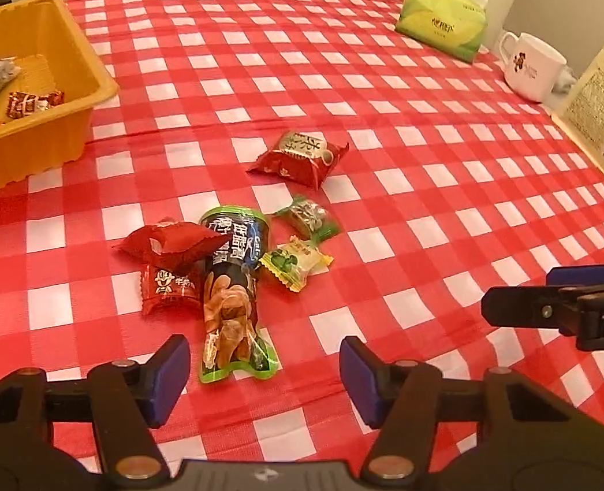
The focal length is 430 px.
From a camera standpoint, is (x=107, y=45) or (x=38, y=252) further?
(x=107, y=45)

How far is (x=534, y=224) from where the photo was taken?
38.3 cm

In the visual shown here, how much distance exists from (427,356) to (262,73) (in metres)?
0.336

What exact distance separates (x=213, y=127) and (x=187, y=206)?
92mm

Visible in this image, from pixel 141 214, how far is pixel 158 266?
0.062m

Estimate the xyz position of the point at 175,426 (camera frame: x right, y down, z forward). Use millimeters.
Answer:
(-64, 94, 203)

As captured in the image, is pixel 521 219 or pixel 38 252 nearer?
pixel 38 252

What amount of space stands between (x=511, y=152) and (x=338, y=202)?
26.2 centimetres

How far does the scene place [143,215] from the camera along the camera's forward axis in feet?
0.935

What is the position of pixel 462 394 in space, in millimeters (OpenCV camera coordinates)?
(37, 34, 89)

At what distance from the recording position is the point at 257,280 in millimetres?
273

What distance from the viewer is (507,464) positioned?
5.8cm

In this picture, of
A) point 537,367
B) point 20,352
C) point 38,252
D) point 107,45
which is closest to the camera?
point 20,352

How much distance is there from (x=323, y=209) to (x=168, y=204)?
11.0cm

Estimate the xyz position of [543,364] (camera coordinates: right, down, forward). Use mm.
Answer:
(182, 88, 278)

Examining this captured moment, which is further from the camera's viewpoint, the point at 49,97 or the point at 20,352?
the point at 49,97

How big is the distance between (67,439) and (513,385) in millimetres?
203

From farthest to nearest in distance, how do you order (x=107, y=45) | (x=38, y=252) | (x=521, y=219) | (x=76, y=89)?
(x=107, y=45)
(x=521, y=219)
(x=76, y=89)
(x=38, y=252)

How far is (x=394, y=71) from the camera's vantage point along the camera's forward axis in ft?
1.690

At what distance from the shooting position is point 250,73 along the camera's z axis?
1.430 ft

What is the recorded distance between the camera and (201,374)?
0.728 ft

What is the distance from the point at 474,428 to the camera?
0.236m

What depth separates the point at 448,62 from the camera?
58.6 centimetres
